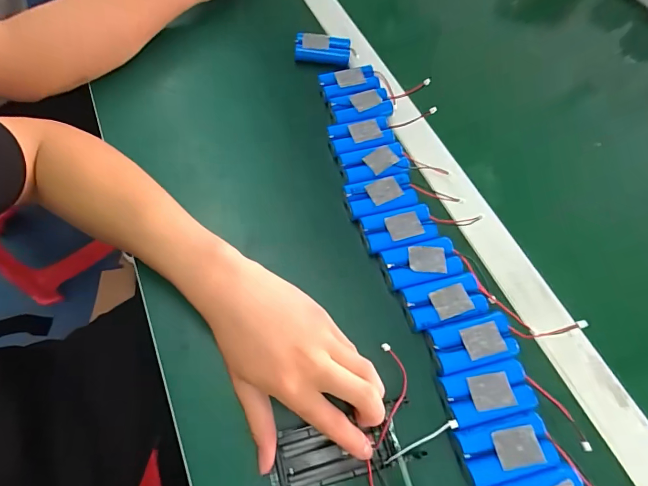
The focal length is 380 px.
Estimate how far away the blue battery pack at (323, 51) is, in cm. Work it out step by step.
Edges: (294, 45), (352, 53)
True size ≈ 7.0 cm
Apparent size = sqrt((352 - 294)^2 + (53 - 45)^2) = 59 px
Distance = focal length * true size / apparent size = 380 * 7.0 / 59 = 45.1 cm
